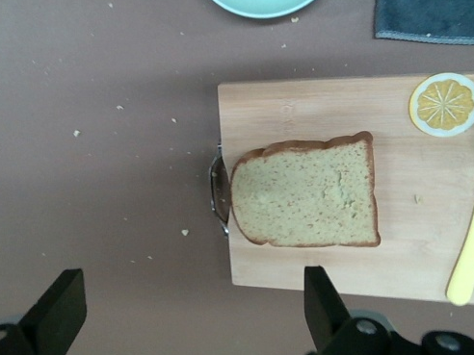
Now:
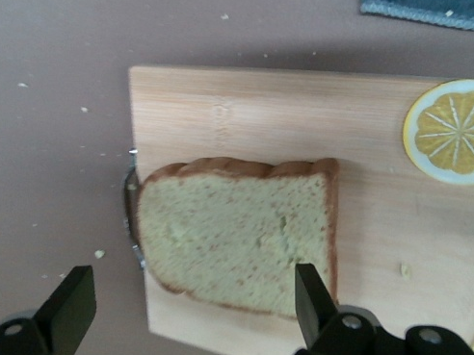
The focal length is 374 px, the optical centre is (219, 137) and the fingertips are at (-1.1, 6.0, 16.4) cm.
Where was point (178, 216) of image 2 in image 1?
[263, 185]
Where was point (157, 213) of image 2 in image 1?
[247, 185]
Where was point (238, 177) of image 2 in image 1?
[307, 150]
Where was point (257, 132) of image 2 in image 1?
[314, 120]
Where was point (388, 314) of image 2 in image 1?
[409, 232]
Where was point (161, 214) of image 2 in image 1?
[250, 186]
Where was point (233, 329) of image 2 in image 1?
[300, 267]
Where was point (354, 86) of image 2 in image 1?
[375, 83]
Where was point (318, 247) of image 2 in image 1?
[364, 190]
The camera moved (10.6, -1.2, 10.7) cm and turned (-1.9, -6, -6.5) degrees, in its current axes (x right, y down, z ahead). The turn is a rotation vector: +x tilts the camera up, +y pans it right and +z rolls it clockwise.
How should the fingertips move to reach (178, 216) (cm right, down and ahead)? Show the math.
Same point in image 1: (263, 185)
Lens distortion: small
With the camera's turn undone = (263, 185) rotated by (1.9, 6, 6.5) degrees = (298, 180)
Shift in x = 298 − 178 = 120 px
Pixels from centre = 298 − 219 = 79 px
Depth = (focal length × move right − pixels from centre × move ahead) ÷ shift = (374 × 10.6 − 79 × 10.7) ÷ 120 = (3964.4 − 845.3) ÷ 120 = 3119.1 ÷ 120 = 26.0 cm
Right of the camera = (x − centre x) × depth ÷ focal length = (178 − 219) × 26.0 ÷ 374 = -2.9 cm
Down from the camera = (y − centre y) × depth ÷ focal length = (216 − 137) × 26.0 ÷ 374 = 5.5 cm
Offset = (right, down, depth) − fingertips = (-2.9, 5.5, 26.0) − (-1.1, 6.0, 16.4) = (-1.8, -0.5, 9.6) cm
Between the fingers? no
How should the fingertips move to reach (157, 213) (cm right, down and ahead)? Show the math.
Same point in image 1: (247, 185)
Lens distortion: small
With the camera's turn undone = (247, 185) rotated by (1.9, 6, 6.5) degrees = (282, 178)
Shift in x = 282 − 157 = 125 px
Pixels from centre = 282 − 219 = 63 px
Depth = (focal length × move right − pixels from centre × move ahead) ÷ shift = (374 × 10.6 − 63 × 10.7) ÷ 125 = (3964.4 − 674.1) ÷ 125 = 3290.3 ÷ 125 = 26.3 cm
Right of the camera = (x − centre x) × depth ÷ focal length = (157 − 219) × 26.3 ÷ 374 = -4.4 cm
Down from the camera = (y − centre y) × depth ÷ focal length = (213 − 137) × 26.3 ÷ 374 = 5.3 cm
Offset = (right, down, depth) − fingertips = (-4.4, 5.3, 26.3) − (-1.1, 6.0, 16.4) = (-3.3, -0.7, 9.9) cm
Between the fingers? no
